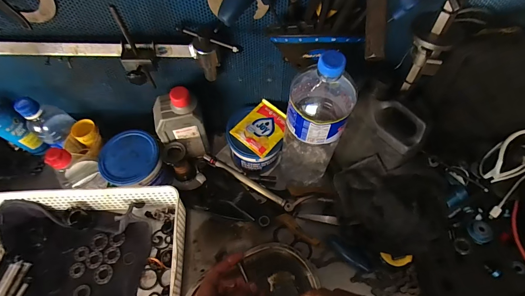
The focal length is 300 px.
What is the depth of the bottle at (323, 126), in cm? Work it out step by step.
Edges: (328, 50), (310, 185)
True size across the line of sight ≈ 21.6 cm
Apparent size = √((328 − 310)² + (185 − 50)²) = 136 px
Distance from the camera = focal length × true size / apparent size = 300 × 21.6 / 136 = 47.6 cm
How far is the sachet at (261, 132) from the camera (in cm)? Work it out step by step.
Edges: (279, 109), (245, 146)
True size across the line of sight ≈ 9.1 cm
Apparent size = √((279 − 245)² + (146 − 109)²) = 50 px
Distance from the camera = focal length × true size / apparent size = 300 × 9.1 / 50 = 54.6 cm
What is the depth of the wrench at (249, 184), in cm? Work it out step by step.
Edges: (204, 154), (292, 209)
True size across the line of sight ≈ 19.6 cm
Apparent size = √((292 − 204)² + (209 − 154)²) = 104 px
Distance from the camera = focal length × true size / apparent size = 300 × 19.6 / 104 = 56.5 cm
